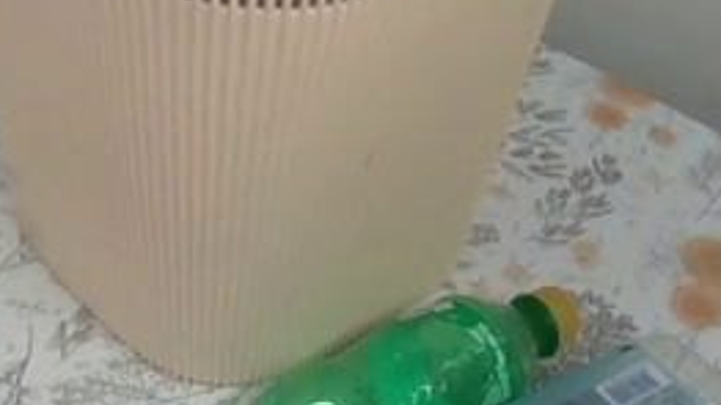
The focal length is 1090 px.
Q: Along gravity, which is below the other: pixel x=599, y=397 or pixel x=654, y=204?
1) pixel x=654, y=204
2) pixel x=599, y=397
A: 1
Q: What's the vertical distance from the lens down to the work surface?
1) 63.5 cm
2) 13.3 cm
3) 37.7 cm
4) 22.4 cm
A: 3
